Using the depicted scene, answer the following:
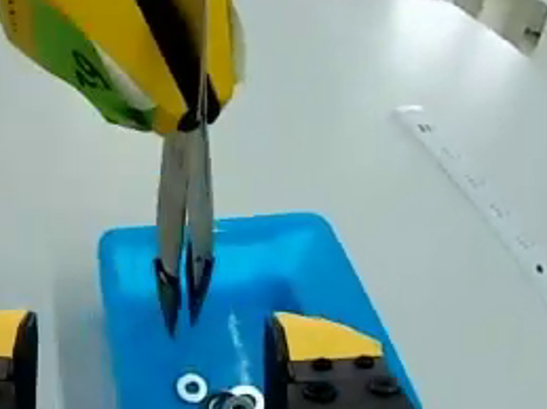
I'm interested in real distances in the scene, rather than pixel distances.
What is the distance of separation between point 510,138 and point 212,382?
0.48 metres

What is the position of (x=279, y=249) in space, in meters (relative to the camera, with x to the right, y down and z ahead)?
(0.004, 0.026, 0.252)

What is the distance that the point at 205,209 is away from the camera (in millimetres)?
96

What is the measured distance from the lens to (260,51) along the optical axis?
49.7 cm

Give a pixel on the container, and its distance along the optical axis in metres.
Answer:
(300, 262), 0.256 metres

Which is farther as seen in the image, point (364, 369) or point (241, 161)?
point (241, 161)

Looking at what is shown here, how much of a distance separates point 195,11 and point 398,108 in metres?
0.44

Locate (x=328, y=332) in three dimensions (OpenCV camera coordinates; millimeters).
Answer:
(14, 31, 104)

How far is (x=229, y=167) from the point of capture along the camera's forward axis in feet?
1.10

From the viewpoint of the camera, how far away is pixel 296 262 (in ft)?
0.84

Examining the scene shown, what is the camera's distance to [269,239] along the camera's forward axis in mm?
243

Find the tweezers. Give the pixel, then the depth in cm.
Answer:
[184, 213], 9.7 cm

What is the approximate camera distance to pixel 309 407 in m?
0.08

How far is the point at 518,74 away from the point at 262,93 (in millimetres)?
590

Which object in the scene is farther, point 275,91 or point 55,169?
point 275,91

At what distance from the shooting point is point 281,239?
0.811ft

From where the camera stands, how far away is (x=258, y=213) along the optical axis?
31.1 centimetres

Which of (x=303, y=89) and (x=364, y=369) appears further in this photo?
(x=303, y=89)

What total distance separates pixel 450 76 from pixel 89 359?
0.60m
